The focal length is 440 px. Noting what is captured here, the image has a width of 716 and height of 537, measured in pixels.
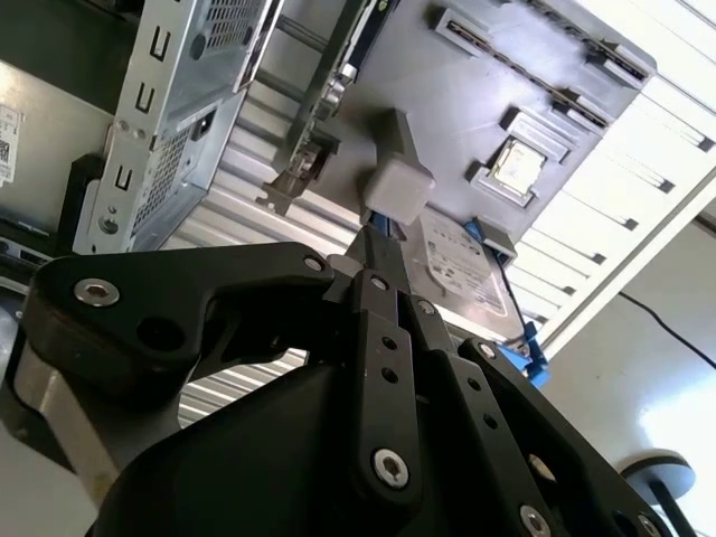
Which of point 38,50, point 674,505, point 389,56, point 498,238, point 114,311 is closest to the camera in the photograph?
point 114,311

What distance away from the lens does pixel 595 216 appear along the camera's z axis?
14.95 inches

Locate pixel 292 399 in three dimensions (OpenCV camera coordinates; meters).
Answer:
(-0.011, 0.023, 0.076)

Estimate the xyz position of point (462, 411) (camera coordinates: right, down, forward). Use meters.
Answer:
(0.020, 0.027, 0.082)

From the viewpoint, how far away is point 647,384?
161.6 cm

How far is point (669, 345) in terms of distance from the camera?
4.984 ft

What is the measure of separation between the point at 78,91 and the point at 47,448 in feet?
0.578

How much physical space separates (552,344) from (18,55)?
1.539ft

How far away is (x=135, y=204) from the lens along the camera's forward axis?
0.651ft

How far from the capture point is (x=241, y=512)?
5.4 centimetres

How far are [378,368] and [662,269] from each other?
1.197 meters

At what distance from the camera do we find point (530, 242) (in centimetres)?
39.3

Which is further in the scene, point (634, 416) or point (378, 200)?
point (634, 416)

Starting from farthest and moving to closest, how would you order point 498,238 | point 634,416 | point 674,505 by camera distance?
1. point 674,505
2. point 634,416
3. point 498,238

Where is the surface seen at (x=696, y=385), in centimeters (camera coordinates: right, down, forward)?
(125.9, 43.7, 162.3)

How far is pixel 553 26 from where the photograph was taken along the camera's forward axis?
0.299 meters

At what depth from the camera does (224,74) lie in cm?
24.1

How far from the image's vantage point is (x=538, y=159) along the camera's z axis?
1.126 ft

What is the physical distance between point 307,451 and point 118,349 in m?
0.032

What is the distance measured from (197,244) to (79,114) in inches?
8.58

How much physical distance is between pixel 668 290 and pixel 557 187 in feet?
3.062

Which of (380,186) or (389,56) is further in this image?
(389,56)

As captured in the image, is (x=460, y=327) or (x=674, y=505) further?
(x=674, y=505)
